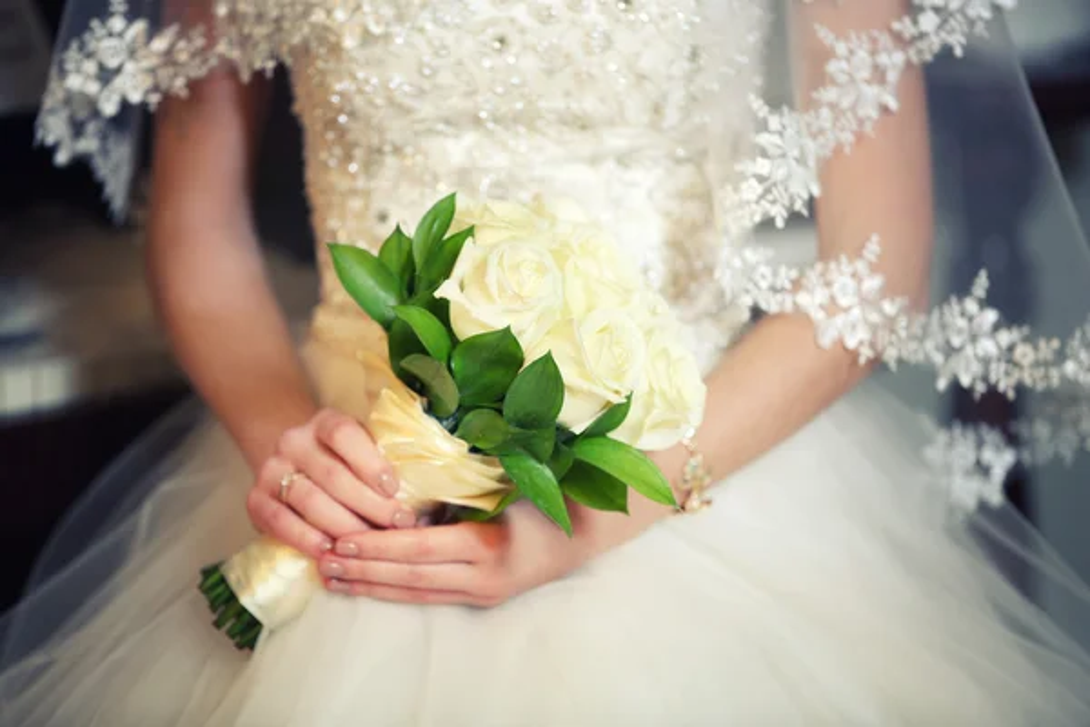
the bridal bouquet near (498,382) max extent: 11.8 inches
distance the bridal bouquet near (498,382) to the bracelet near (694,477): 7.5 inches
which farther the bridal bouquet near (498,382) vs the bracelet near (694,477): the bracelet
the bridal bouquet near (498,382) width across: 7.6 inches
